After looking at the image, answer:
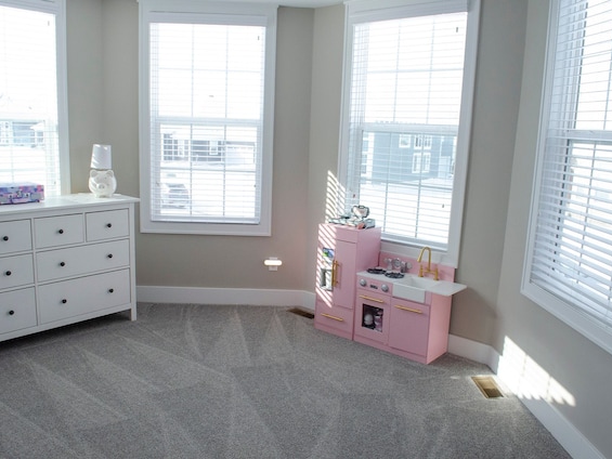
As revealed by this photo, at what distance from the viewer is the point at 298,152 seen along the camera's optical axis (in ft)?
15.9

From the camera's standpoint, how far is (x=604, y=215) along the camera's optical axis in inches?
109

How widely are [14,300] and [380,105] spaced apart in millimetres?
2891

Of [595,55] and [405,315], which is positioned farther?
[405,315]

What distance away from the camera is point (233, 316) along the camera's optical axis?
4.66m

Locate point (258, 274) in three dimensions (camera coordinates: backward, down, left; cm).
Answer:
(-499, 39, 41)

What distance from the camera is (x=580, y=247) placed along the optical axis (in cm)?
295

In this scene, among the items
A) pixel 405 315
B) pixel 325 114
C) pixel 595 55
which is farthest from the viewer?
pixel 325 114

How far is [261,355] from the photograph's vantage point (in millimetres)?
3919

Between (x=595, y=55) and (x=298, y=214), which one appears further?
(x=298, y=214)

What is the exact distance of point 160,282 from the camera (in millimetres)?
4964

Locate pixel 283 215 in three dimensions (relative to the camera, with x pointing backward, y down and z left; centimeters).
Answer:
(-493, -12, 19)

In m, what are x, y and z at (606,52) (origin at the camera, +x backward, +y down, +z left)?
(-2.78, -0.84, -1.43)

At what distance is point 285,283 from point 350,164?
121 centimetres

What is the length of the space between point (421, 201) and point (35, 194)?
8.98 feet

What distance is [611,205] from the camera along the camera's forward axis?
2.75 meters

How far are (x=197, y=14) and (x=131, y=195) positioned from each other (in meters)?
1.56

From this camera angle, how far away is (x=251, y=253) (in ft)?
16.3

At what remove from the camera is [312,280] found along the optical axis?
16.3ft

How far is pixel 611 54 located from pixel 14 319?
3.81 m

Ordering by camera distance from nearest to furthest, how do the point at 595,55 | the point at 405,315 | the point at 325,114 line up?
the point at 595,55
the point at 405,315
the point at 325,114

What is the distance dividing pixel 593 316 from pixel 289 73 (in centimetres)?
298

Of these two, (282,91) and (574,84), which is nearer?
(574,84)
